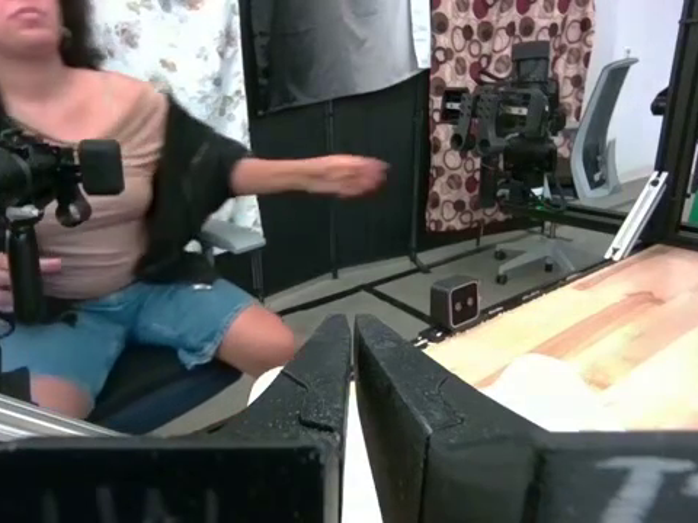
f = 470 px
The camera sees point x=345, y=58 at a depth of 221.2 cm.
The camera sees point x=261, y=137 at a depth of 198.1 cm.
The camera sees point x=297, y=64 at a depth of 209.2 cm.
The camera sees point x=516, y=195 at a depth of 83.3 cm.
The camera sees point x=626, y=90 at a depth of 232.8 cm.
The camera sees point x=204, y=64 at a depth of 163.8 cm.
